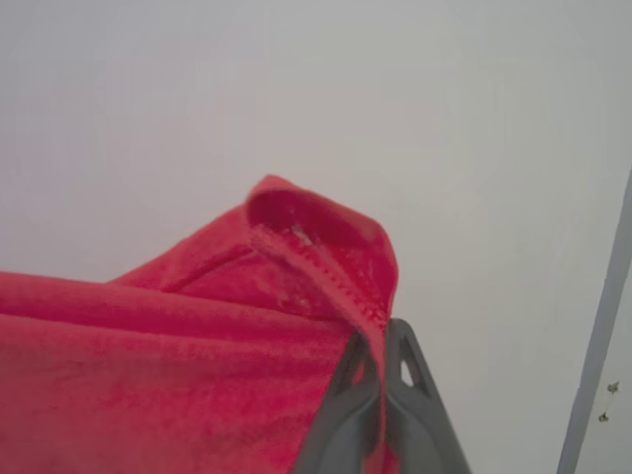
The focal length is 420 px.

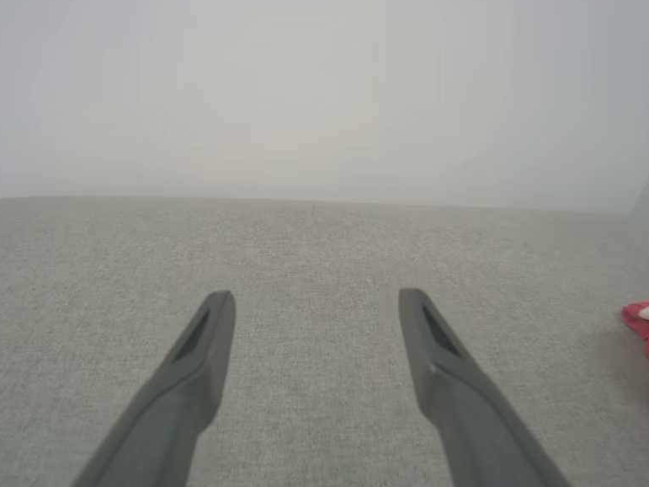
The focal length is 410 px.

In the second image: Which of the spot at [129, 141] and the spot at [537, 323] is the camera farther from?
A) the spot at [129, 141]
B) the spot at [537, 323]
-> A) the spot at [129, 141]
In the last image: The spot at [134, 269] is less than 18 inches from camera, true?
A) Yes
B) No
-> A) Yes
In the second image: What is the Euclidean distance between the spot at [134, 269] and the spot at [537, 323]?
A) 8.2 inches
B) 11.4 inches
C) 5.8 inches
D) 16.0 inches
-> B) 11.4 inches
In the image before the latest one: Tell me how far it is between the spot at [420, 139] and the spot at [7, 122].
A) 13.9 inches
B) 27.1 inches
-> A) 13.9 inches
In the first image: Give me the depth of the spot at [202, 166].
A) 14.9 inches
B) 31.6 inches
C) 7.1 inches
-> A) 14.9 inches
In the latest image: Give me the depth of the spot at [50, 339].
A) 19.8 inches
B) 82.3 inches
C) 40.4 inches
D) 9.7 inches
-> D) 9.7 inches
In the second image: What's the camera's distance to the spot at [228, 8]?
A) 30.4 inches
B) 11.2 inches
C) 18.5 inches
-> C) 18.5 inches
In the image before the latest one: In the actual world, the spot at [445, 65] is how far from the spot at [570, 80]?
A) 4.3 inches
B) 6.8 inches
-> A) 4.3 inches
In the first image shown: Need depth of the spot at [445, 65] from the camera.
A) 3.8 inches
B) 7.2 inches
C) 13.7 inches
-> C) 13.7 inches
